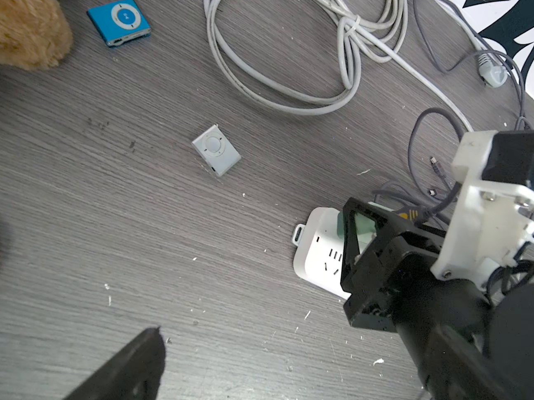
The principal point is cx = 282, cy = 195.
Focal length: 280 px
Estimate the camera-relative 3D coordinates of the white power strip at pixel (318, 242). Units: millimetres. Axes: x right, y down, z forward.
[27, 49, 275]
